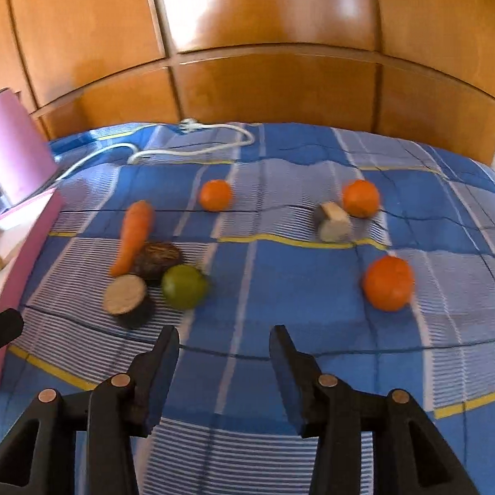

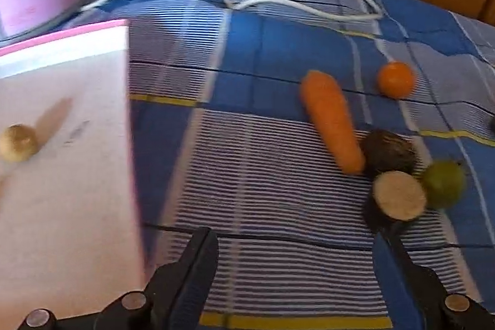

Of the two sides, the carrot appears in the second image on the right.
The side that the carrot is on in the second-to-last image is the left.
